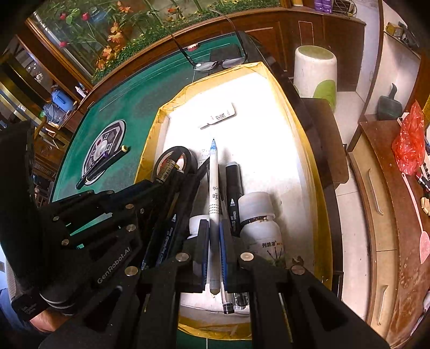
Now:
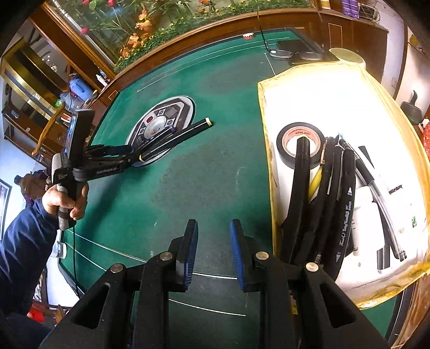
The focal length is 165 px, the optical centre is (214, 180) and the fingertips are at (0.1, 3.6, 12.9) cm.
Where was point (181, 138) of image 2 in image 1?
[109, 162]
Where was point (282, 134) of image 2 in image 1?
[160, 159]
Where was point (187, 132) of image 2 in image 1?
[112, 157]
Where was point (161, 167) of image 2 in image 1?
[98, 186]
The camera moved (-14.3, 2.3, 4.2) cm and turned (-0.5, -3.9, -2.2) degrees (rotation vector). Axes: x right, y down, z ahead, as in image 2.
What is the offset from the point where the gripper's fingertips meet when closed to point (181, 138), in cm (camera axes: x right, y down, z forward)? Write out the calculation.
In image 1: (109, 162)
Lens distortion: too large to triangulate
Depth by eye ~ 26.9 cm
Right of the camera ~ -5.6 cm
Down from the camera ~ -7.1 cm
Offset = (right, down, depth) - fingertips = (-5.6, -7.1, 26.9) - (0.1, 3.6, 12.9) = (-5.7, -10.7, 14.0) cm
Between the fingers? no
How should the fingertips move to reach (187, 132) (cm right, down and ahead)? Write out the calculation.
In image 1: (112, 157)
Lens distortion: too large to triangulate
Depth by eye ~ 26.4 cm
Right of the camera ~ -4.4 cm
Down from the camera ~ -8.0 cm
Offset = (right, down, depth) - fingertips = (-4.4, -8.0, 26.4) - (0.1, 3.6, 12.9) = (-4.5, -11.6, 13.5) cm
Between the fingers? no
